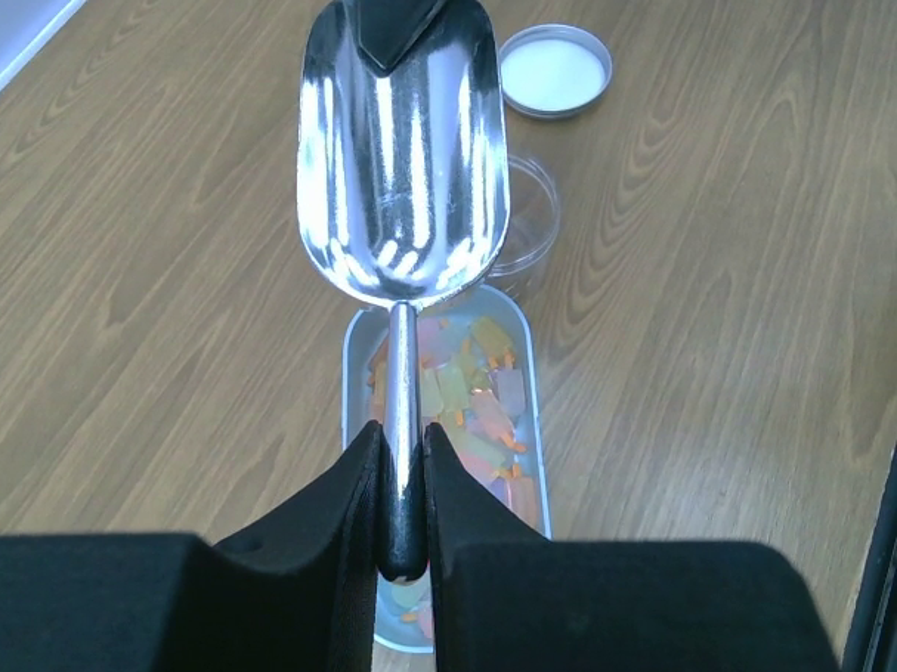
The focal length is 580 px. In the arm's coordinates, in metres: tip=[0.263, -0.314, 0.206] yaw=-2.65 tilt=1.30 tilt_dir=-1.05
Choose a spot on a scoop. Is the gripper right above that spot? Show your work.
Scoop: at (402, 148)
Where the gripper would land: (403, 434)
Error right in the image ≈ -0.001 m
Error up in the image ≈ 0.090 m
Image right, in the arm's axes = (cos(yaw), sin(yaw)) = (cos(-2.65), sin(-2.65)) = (-0.882, -0.472)
Image up, in the arm's axes = (-sin(yaw), cos(yaw)) = (0.472, -0.882)
Move = error right × image right + error up × image up = -0.001 × (-0.882, -0.472) + 0.090 × (0.472, -0.882) = (0.043, -0.079) m
Goal = tip + move = (0.263, -0.314) + (0.043, -0.079) = (0.306, -0.393) m
Length of the move = √(0.043² + (-0.079)²) = 0.090 m
Lined up (within 0.02 m)? 0.090 ≥ 0.02, so no
